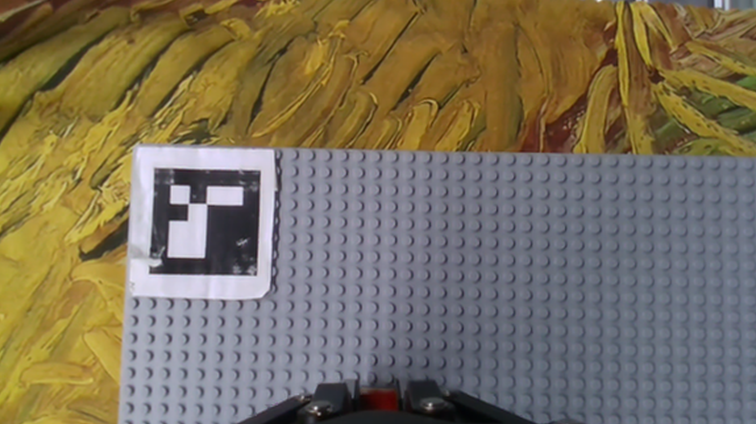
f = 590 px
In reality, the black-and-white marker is 2.6 in wide.
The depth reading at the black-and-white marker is 11.1 in.
